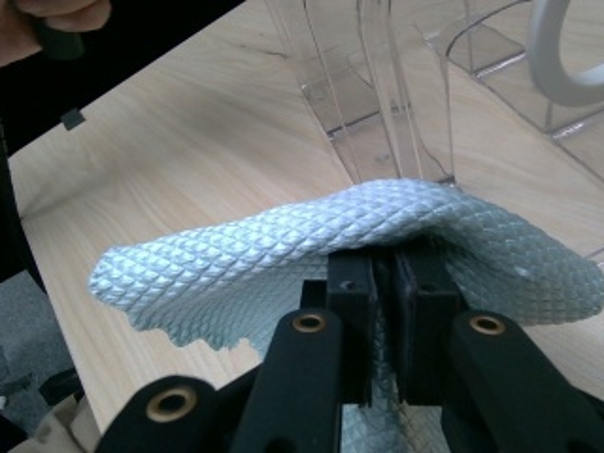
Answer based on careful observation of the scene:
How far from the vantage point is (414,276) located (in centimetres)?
7.6

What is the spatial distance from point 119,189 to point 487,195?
0.27m

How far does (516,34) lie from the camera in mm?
279

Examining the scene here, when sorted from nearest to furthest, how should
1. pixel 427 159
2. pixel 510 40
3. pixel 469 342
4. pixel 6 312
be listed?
pixel 469 342 < pixel 427 159 < pixel 510 40 < pixel 6 312

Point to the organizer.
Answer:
(595, 104)

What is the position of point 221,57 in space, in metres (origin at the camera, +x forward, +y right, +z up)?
(0.442, -0.084, 0.179)

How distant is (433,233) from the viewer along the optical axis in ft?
0.29

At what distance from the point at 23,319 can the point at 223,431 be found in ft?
5.14

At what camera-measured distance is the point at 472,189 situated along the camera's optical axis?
0.670ft

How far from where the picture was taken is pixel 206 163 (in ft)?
1.02

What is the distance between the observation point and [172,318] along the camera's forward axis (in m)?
0.10

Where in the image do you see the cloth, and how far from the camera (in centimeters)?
[246,263], 8.9 centimeters

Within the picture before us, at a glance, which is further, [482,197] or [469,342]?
[482,197]

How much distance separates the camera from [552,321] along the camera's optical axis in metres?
0.09

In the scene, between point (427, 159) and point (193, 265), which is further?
point (427, 159)

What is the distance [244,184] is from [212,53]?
24.7 centimetres

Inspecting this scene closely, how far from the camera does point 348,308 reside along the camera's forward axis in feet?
0.24

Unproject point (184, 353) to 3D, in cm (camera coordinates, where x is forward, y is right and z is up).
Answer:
(20.5, -5.7, -6.2)

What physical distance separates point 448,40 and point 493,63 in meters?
0.05
